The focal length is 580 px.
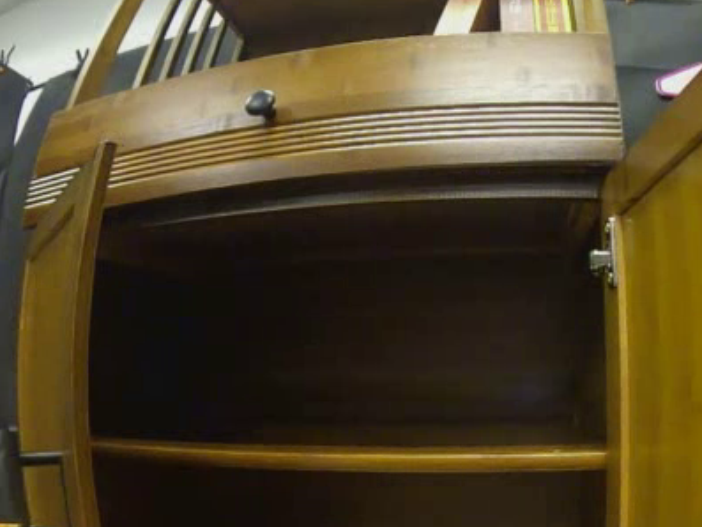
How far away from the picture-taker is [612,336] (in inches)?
14.01

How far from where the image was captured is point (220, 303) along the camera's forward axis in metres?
0.877

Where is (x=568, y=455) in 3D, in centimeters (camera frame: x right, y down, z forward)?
(15.1, 15.3, 35.6)

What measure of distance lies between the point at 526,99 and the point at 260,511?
0.741m

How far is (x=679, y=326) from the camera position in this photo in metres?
0.246

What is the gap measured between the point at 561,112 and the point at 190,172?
29.5cm

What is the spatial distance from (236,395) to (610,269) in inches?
24.94

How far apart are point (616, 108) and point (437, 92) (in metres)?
0.135

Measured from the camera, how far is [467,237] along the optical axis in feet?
1.953

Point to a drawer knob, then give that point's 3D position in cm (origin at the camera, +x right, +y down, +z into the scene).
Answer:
[260, 101], at (-7.8, -14.8, 44.0)

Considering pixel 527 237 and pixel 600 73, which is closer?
pixel 600 73

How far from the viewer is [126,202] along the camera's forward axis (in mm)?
472

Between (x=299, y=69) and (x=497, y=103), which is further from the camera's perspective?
(x=299, y=69)

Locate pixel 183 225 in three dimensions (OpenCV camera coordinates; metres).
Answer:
(-0.151, -0.043, 0.493)

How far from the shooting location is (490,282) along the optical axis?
2.491 feet

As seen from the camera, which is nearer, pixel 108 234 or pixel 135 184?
pixel 135 184

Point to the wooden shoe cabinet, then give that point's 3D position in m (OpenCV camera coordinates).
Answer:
(349, 121), at (-0.006, -0.126, 0.431)

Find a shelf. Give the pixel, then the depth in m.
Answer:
[349, 453], 0.391 m

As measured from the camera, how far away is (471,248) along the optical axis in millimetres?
669

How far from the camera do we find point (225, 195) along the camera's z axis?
0.457m
